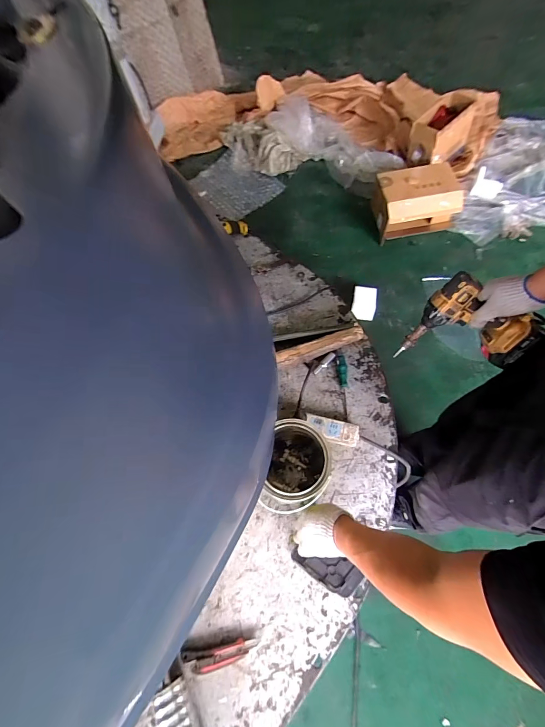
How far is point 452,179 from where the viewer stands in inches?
63.06

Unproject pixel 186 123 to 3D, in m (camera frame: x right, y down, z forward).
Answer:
(-0.563, -1.570, 2.198)

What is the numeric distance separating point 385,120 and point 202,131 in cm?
114.6

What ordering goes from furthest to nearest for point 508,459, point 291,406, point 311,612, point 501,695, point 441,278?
point 441,278, point 501,695, point 291,406, point 311,612, point 508,459

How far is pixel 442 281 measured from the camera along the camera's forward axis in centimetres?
159.7

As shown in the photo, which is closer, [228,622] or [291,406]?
[228,622]

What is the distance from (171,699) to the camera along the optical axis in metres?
0.602

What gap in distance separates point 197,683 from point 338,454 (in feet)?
1.729

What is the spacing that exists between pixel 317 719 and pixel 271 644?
63.9 centimetres

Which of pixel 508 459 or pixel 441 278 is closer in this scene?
pixel 508 459

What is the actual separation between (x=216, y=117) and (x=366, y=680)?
2.932 meters

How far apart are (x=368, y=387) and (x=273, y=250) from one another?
0.542 m

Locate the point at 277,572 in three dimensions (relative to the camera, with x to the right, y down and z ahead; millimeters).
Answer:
(11, 451, 725)

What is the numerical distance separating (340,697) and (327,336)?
111.5 centimetres

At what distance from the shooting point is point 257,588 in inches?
28.17

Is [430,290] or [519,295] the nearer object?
[519,295]

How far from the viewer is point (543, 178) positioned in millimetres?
1753

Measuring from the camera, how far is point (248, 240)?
1124 mm

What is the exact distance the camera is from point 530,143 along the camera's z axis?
181.4 centimetres

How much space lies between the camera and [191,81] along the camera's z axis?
223.8 centimetres

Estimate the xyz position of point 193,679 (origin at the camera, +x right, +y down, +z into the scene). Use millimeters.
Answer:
(-154, 612, 650)

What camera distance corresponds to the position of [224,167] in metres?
2.069

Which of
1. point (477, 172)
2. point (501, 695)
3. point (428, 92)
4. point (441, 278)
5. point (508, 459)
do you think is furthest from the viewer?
point (428, 92)
